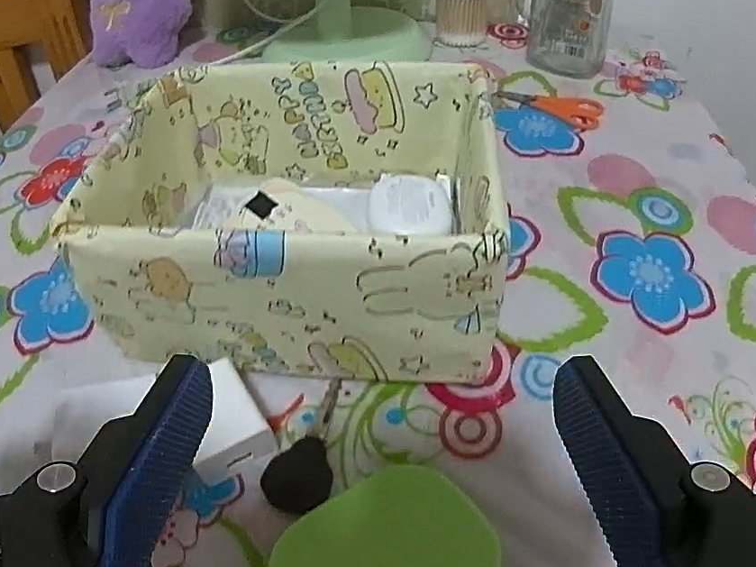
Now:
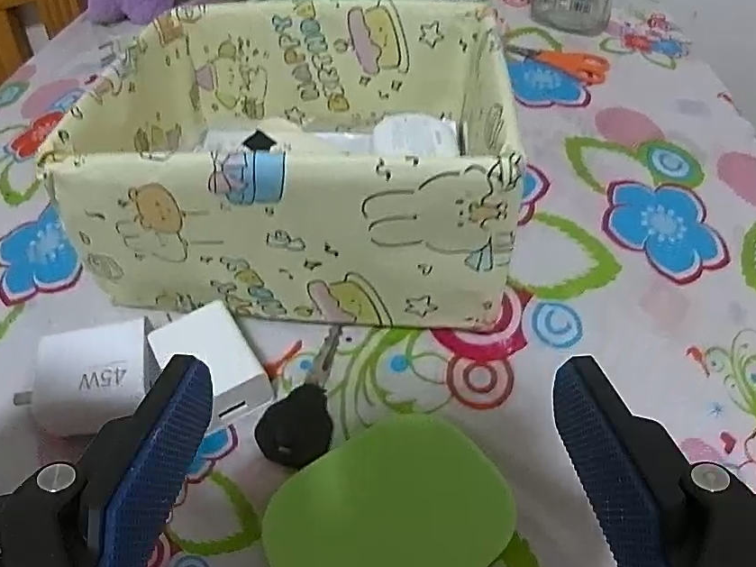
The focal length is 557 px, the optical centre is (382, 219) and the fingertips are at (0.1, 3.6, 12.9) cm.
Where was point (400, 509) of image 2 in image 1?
[394, 552]
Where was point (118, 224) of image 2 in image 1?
[130, 290]
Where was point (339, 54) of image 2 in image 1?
[337, 114]
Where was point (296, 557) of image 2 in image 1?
out of view
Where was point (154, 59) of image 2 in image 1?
[159, 121]
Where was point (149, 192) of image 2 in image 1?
[158, 265]
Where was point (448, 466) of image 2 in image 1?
[438, 512]
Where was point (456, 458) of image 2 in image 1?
[446, 503]
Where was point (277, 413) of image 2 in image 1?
[280, 463]
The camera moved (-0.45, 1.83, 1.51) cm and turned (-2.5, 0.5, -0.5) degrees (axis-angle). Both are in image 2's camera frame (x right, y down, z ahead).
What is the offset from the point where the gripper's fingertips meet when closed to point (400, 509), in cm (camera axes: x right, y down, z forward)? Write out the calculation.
Same point in image 1: (394, 552)
Lens distortion: large, but it mostly cancels out here
With the camera's turn undone = (394, 552) rotated by (2.5, -0.5, 0.5) degrees = (386, 520)
Shift in x = 386 − 400 = -14 px
Pixels from centre = 386 − 382 = 4 px
Depth = (focal length × move right − pixels from centre × move ahead) ÷ shift = (557 × (-0.45) − 4 × 1.51) ÷ (-14) = (-250.65 − 6.04) ÷ (-14) = -256.69 ÷ (-14) = 18.3 cm
Right of the camera ≈ 0.7 cm
Down from the camera ≈ 10.5 cm
Offset = (right, down, depth) − fingertips = (0.7, 10.5, 18.3) − (0.1, 3.6, 12.9) = (0.6, 6.9, 5.4) cm
Between the fingers? no
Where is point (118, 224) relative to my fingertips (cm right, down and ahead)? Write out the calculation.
Same point in image 1: (130, 290)
Lens distortion: too large to triangulate
Depth ≈ 20.8 cm
Right of the camera ≈ -10.7 cm
Down from the camera ≈ 0.2 cm
Offset = (right, down, depth) − fingertips = (-10.7, 0.2, 20.8) − (0.1, 3.6, 12.9) = (-10.8, -3.4, 7.9) cm
Between the fingers? no
